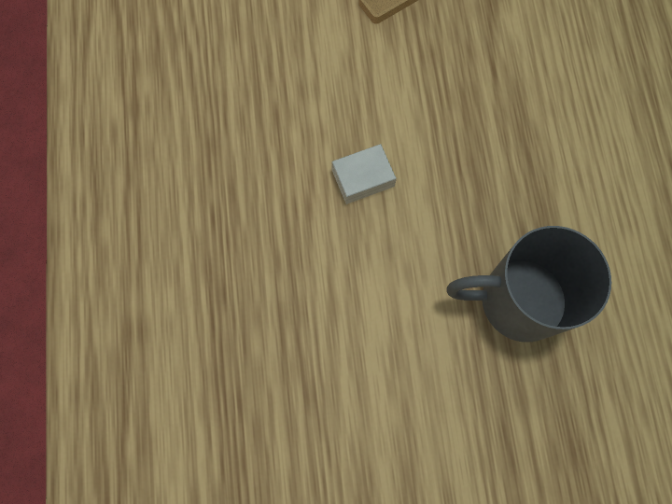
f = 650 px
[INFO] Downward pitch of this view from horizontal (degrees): 74 degrees
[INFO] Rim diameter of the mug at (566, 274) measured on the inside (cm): 8.5 centimeters
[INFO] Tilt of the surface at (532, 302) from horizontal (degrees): 0 degrees
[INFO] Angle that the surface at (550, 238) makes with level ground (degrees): 88 degrees
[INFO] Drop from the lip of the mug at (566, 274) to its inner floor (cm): 9.8 centimeters
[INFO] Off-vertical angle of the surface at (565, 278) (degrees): 2 degrees
